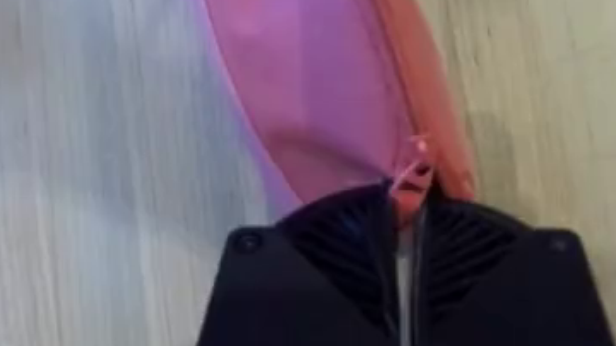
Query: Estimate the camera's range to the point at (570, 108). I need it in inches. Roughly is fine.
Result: 11
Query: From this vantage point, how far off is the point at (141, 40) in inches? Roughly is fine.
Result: 11
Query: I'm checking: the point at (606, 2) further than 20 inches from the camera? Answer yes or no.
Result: no
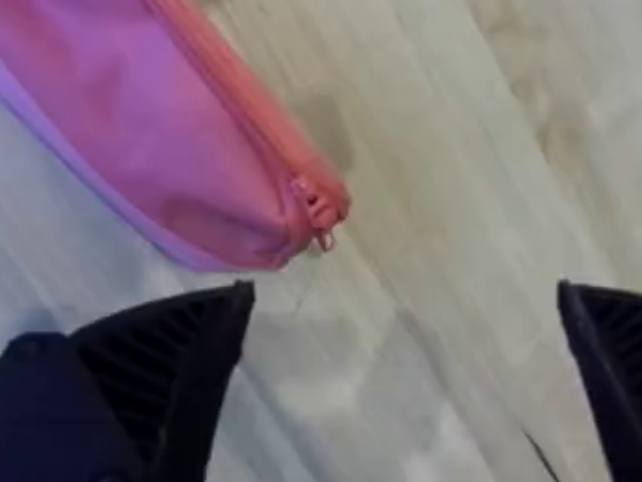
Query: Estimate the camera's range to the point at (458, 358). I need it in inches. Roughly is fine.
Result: 16
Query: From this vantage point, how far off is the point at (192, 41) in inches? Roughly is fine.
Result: 11
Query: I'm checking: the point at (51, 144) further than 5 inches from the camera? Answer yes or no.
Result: yes
